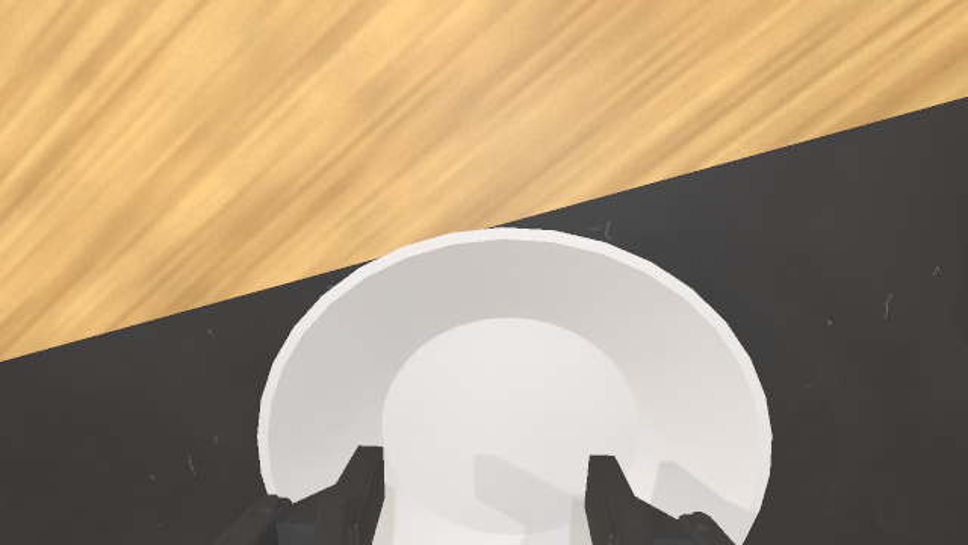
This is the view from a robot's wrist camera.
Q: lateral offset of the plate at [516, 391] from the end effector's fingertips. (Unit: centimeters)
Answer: Right: 0.9 cm.
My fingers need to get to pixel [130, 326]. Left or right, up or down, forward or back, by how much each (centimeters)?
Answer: Left: 11.3 cm, then up: 3.3 cm, then forward: 2.8 cm.
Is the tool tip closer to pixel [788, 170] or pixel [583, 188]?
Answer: Pixel [583, 188].
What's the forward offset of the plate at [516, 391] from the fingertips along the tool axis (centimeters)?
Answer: 2.1 cm.
